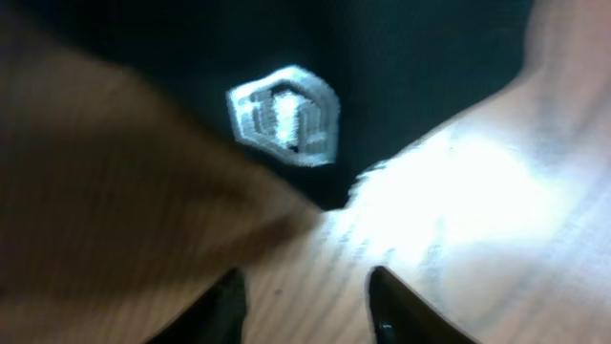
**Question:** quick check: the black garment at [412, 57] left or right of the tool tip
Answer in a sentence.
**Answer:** With the gripper as reference, the black garment at [412, 57] sits to the right.

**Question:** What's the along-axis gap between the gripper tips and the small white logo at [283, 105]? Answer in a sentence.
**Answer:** The fingertips would draw level with the small white logo at [283, 105] after a forward move of 35 millimetres.

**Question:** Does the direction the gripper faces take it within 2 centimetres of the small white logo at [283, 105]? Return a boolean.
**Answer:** false

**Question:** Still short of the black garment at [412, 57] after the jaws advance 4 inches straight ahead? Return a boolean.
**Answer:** false

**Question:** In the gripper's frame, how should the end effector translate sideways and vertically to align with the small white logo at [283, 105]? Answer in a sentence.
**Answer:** Aligning the claw with the small white logo at [283, 105] in the gripper's own frame takes 8 millimetres left and 46 millimetres up.

